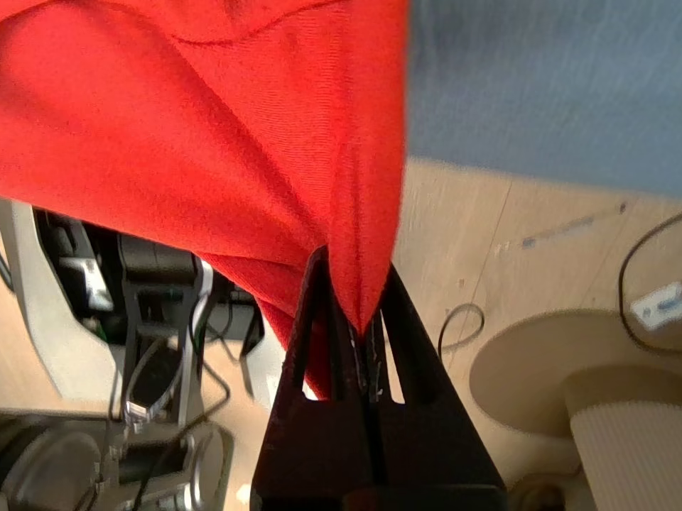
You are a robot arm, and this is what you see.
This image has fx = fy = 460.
[request] How far is the spot at pixel 624,270 from where the picture was taken? Measure in cm. Digits only.
[reply] 85.9
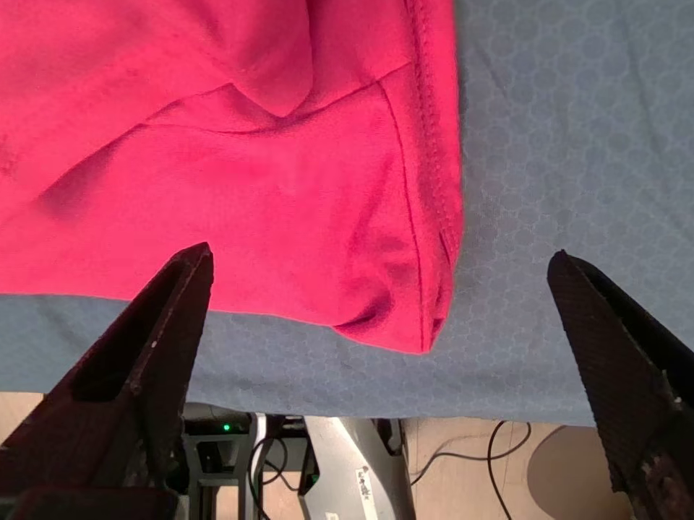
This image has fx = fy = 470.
[request] How far is the spot at pixel 358,138 from where the picture was taken? Measure in cm. Digits only.
[reply] 13.6
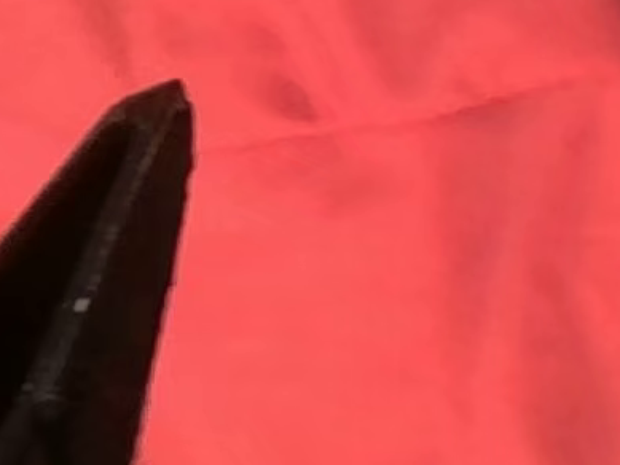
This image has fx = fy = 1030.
[request] How far is the spot at pixel 606,347 from where the picture was taken? Measure in cm. Digits only.
[reply] 17.6
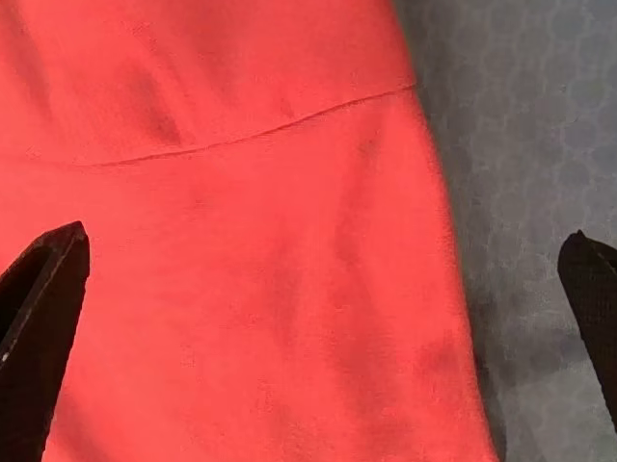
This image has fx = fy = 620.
[request] How far is the spot at pixel 367,298 from where the picture was taken? Measure in cm. Digits only.
[reply] 15.6
